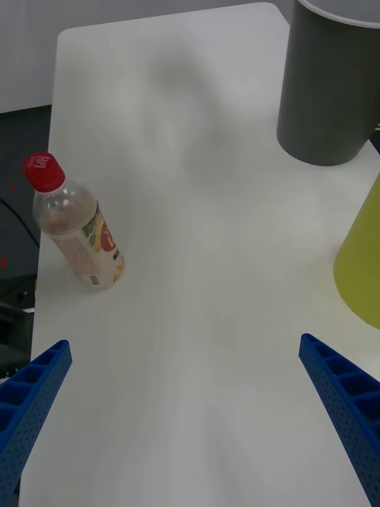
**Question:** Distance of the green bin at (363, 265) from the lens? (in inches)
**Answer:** 14.1

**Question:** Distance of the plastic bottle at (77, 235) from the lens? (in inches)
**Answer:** 13.1

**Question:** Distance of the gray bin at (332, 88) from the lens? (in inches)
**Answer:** 16.7

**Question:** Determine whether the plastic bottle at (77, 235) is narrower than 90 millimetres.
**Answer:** yes

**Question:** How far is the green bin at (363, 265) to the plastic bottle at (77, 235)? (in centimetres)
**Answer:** 32.4

